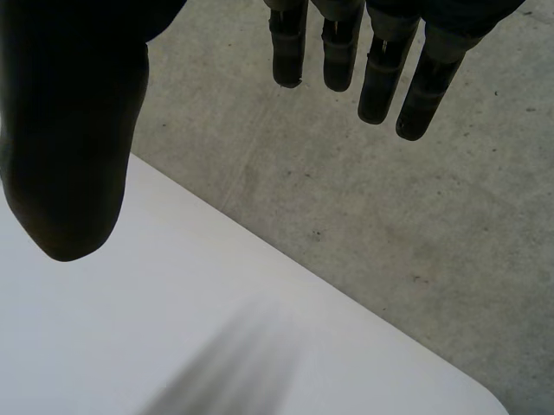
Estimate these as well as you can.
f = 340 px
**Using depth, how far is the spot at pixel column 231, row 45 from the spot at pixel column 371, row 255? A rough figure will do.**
The distance is about 0.50 m.

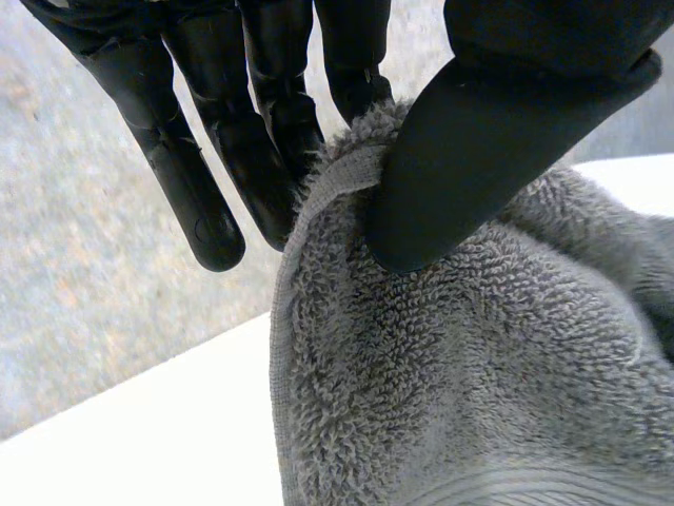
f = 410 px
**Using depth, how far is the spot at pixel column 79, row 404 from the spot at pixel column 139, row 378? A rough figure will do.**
The distance is about 0.09 m.

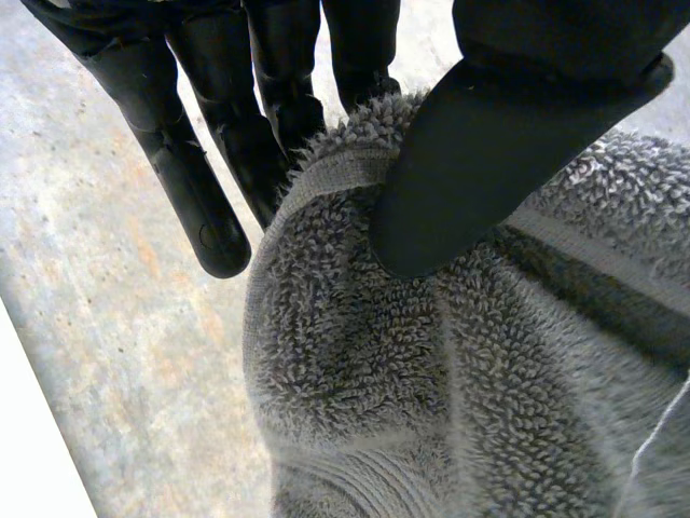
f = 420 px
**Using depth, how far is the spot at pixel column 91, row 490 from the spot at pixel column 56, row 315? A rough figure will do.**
The distance is about 0.27 m.

